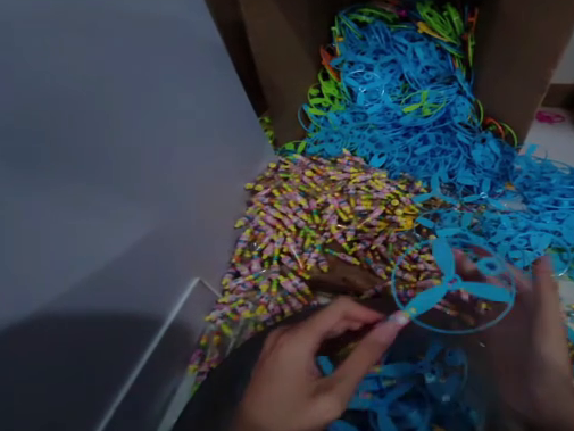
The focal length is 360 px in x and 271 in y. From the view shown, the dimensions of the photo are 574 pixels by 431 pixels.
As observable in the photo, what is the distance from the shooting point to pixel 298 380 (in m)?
0.23

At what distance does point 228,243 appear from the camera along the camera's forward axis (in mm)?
584

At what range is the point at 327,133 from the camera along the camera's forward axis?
2.440 feet

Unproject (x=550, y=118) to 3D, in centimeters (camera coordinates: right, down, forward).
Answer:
(74.5, -36.8, 84.2)

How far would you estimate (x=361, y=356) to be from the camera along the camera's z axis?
23.8 cm

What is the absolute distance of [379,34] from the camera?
0.71 m

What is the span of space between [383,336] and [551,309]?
122mm

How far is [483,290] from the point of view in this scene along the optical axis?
252 mm

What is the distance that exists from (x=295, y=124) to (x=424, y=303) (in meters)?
0.61

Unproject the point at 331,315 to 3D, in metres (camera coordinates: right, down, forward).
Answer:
(0.033, 0.090, 0.255)

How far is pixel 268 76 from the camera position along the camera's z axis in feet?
2.09

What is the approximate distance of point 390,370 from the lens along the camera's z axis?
389 mm

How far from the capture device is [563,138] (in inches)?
30.86

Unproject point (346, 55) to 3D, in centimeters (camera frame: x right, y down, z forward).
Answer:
(12.5, -45.5, 72.6)
